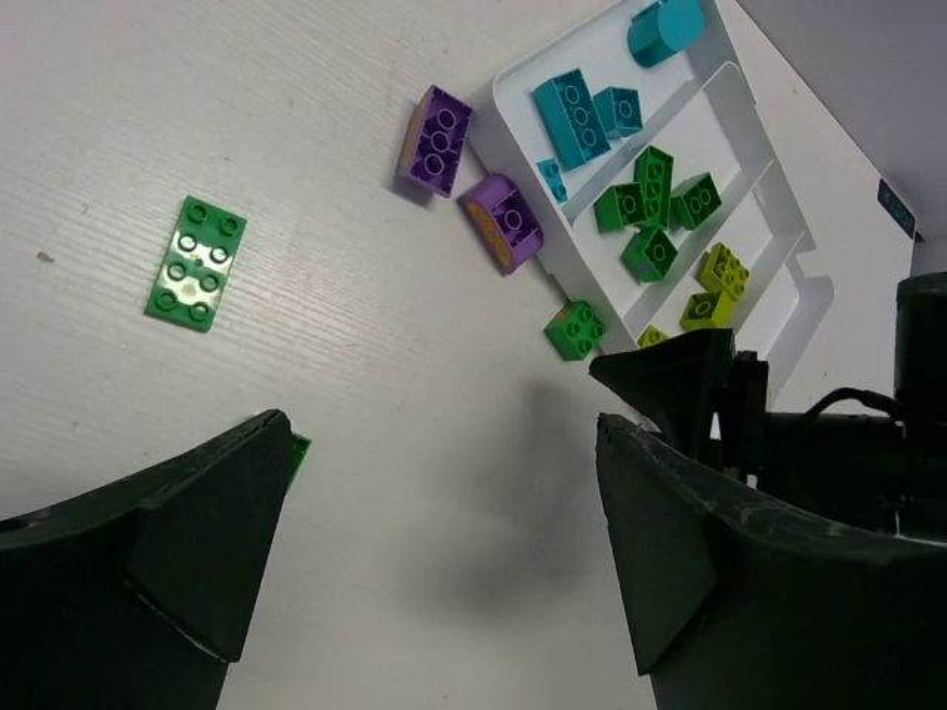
Looking at the image, the tray at (696, 132) is positioned relative to the yellow-green lego at (708, 309) in this vertical direction: up.
In image terms, the vertical direction the tray at (696, 132) must move to reach the small green lego at (648, 255) is down.
To reach the horizontal middle of the picture, the tray at (696, 132) must slide left.
